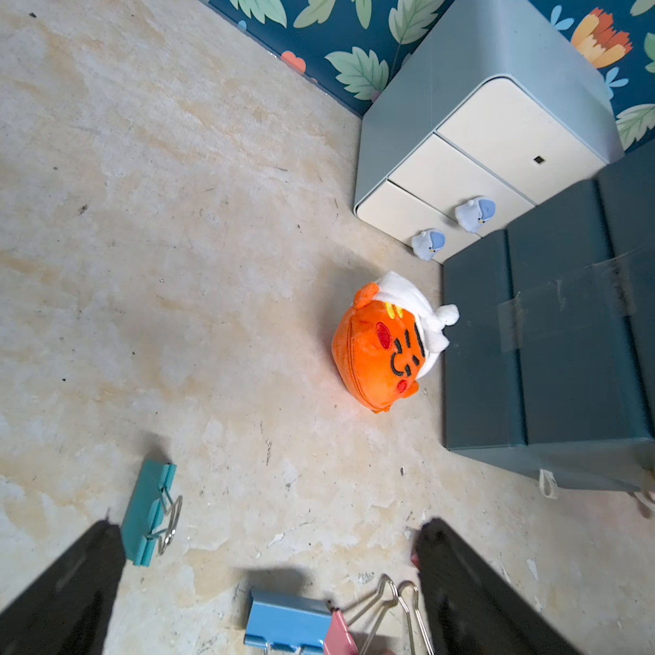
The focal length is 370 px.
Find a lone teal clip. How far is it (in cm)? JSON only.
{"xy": [148, 513], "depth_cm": 21.2}
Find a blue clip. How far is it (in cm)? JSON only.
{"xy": [287, 621], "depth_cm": 22.4}
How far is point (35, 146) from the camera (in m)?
0.27
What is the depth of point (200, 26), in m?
0.38
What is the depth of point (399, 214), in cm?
37.3
